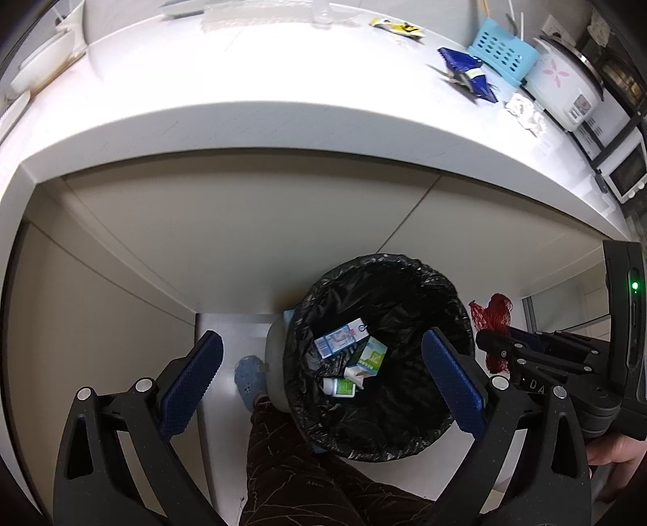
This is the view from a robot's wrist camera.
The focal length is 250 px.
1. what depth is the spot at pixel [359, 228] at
29.8 cm
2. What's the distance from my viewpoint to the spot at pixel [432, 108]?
14.5 cm
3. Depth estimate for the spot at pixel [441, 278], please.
33.7 cm
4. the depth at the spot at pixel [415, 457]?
75.6 cm
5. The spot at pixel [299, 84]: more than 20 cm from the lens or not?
Nope
